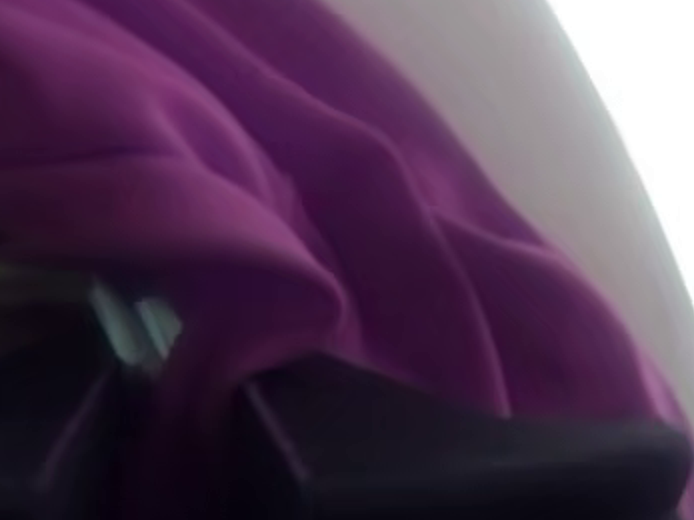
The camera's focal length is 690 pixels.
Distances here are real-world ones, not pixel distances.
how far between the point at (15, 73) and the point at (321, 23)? Roughly 2.5 inches.
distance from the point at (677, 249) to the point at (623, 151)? Estimated: 2.6 inches.
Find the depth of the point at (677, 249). Around 12.9 inches.
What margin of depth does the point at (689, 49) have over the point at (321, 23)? 10.4 inches.
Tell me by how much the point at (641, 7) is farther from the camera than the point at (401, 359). Roughly 10.5 inches.
